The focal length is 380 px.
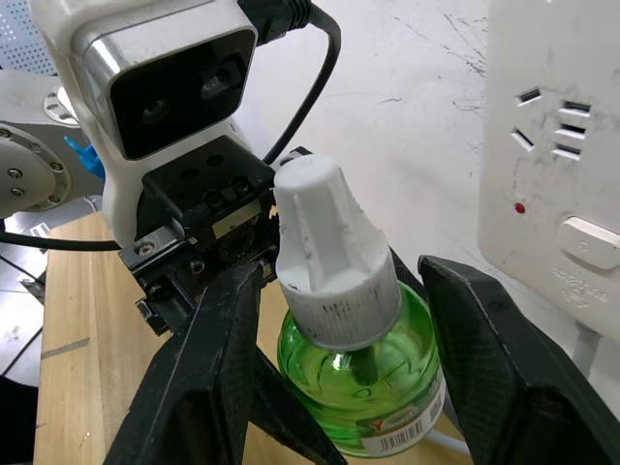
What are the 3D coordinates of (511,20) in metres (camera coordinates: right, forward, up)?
(0.057, 0.106, 0.060)

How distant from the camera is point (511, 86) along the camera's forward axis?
0.384 ft

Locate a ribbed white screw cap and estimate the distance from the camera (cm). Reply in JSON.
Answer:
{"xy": [325, 256], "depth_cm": 8.5}

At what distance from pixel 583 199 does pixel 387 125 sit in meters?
0.151

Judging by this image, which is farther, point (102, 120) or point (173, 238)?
point (173, 238)

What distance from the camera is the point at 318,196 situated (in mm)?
79

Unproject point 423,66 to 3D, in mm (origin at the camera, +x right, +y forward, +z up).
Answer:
(60, 198, 87)

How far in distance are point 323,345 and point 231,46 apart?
76 mm

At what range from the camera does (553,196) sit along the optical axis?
121 mm

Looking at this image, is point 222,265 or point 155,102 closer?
point 155,102

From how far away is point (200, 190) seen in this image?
12.3 cm

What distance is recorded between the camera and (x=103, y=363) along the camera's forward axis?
1.163ft

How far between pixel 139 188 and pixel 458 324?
10.4 centimetres

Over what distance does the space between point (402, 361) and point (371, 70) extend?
0.199m

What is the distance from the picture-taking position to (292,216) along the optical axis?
81 millimetres

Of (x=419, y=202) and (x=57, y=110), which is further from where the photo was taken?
(x=419, y=202)

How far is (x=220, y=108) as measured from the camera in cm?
10.9

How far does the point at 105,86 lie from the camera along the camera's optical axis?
0.251 feet
